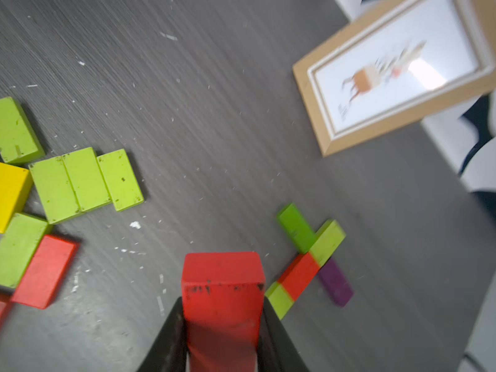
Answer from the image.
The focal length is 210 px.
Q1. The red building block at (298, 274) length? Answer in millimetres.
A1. 53 mm

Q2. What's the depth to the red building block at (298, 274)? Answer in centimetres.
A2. 26.5 cm

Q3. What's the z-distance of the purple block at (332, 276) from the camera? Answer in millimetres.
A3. 279 mm

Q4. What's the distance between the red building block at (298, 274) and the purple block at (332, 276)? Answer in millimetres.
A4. 53 mm

